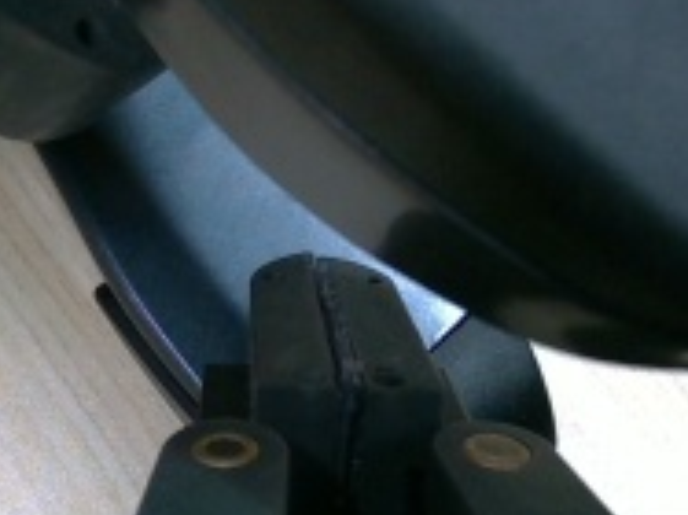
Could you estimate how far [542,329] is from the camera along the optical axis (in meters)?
0.049

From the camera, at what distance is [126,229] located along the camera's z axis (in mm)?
121

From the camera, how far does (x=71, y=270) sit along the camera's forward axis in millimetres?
125

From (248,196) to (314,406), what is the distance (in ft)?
0.197

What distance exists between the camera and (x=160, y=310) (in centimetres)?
11.4

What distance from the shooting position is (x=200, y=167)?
0.127 m

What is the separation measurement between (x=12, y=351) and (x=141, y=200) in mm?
31

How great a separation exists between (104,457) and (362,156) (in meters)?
0.089

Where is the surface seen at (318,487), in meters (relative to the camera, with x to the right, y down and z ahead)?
(-0.003, 0.021, 0.074)

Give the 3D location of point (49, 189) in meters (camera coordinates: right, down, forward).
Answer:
(-0.049, -0.011, 0.129)

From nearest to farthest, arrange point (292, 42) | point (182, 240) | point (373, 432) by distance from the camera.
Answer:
1. point (292, 42)
2. point (373, 432)
3. point (182, 240)

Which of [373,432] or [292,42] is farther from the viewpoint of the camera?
[373,432]

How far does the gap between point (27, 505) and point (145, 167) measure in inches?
2.17

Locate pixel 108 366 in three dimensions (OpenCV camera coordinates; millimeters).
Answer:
(-37, 17, 121)

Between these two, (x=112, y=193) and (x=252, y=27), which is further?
(x=112, y=193)

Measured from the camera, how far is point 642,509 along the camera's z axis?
0.128m

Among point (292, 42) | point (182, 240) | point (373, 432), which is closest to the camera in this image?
point (292, 42)

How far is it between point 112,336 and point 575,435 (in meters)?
0.075

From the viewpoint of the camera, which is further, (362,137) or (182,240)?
(182,240)

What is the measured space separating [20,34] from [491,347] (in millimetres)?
69

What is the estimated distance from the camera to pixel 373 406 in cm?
7.1

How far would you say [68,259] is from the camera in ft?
0.413

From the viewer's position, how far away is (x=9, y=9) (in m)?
0.080
